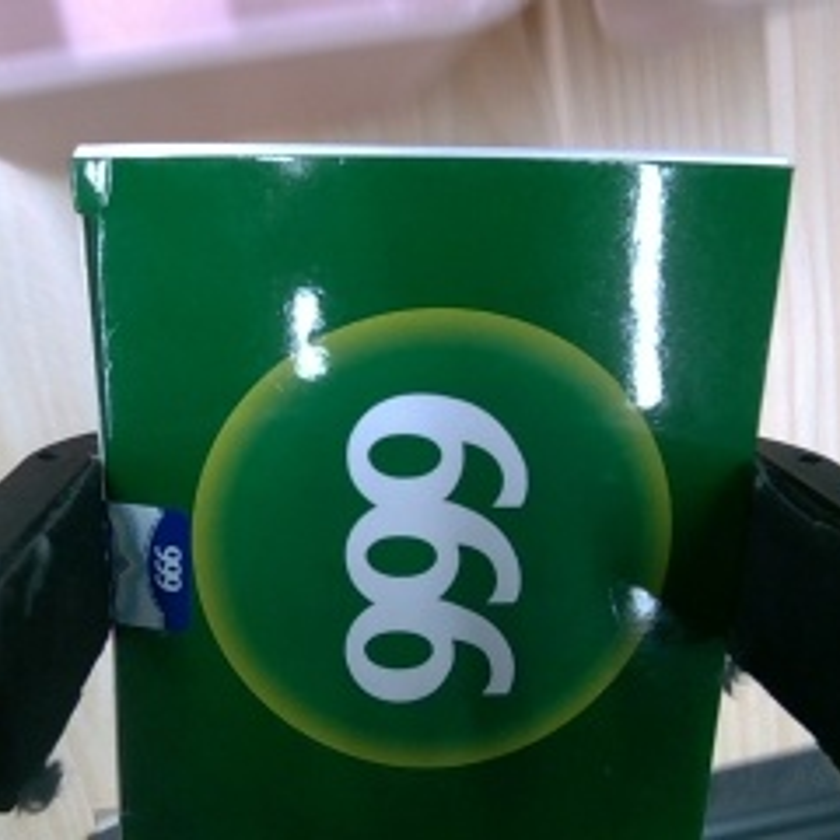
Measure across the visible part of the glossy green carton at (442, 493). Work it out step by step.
Physical size ≈ 7.2 cm
Edge pixels: (110, 493), (747, 493)
Apparent size = 747 - 110 = 637 px
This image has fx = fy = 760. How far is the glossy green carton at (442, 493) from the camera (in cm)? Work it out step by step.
Distance = focal length × physical size / apparent size = 760 × 7.2 / 637 = 8.6 cm
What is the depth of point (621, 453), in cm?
8.4
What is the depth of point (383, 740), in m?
0.09
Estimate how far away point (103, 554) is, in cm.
8.8
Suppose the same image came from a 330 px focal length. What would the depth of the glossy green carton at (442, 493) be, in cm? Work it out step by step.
Distance = focal length × physical size / apparent size = 330 × 7.2 / 637 = 3.7 cm
